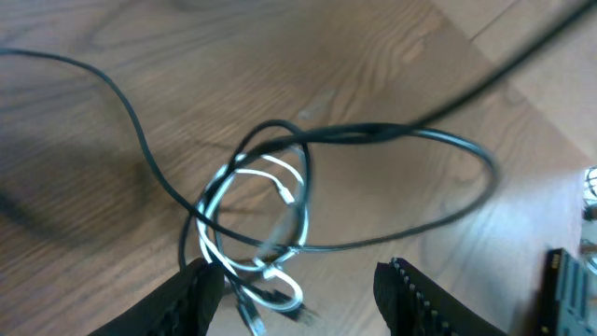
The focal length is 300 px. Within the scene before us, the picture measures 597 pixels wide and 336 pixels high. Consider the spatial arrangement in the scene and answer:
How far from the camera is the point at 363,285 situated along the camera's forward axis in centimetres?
33.5

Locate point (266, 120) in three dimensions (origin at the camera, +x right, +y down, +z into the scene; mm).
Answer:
(-43, -59, 374)

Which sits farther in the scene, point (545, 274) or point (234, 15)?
point (545, 274)

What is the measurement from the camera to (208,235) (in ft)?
0.951

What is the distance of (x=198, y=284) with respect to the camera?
7.5cm

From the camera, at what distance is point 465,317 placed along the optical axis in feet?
0.198

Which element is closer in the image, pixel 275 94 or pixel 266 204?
pixel 266 204

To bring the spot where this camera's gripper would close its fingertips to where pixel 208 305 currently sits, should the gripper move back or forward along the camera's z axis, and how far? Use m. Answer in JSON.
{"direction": "back", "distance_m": 0.025}

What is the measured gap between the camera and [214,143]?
333mm

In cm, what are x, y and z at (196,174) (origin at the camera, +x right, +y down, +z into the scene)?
(-10.7, 0.6, 31.0)

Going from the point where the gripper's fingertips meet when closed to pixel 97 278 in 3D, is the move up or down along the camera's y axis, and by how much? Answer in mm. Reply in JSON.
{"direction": "down", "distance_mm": 55}

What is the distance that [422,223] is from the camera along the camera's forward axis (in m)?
0.408

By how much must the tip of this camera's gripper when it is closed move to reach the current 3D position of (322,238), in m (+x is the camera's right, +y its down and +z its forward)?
(0.025, 0.044, 0.243)

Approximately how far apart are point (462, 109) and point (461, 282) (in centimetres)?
32.7

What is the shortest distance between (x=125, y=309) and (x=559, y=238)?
65.8cm

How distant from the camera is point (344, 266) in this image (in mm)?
335

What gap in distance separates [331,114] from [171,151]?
21.8cm

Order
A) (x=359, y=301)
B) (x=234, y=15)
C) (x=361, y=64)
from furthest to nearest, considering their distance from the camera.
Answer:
(x=361, y=64) → (x=234, y=15) → (x=359, y=301)

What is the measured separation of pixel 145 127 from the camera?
310mm

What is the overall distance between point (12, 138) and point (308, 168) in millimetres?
281

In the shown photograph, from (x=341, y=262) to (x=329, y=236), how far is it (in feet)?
0.102

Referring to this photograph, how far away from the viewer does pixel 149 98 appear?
32.5cm

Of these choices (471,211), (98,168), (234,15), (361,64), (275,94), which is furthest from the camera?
(361,64)

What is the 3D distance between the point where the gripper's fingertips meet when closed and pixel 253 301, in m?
0.212

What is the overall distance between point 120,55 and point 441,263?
46.0 centimetres

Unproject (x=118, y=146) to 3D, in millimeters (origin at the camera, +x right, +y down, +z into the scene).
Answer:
(-176, -22, 291)

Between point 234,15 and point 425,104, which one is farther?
point 425,104
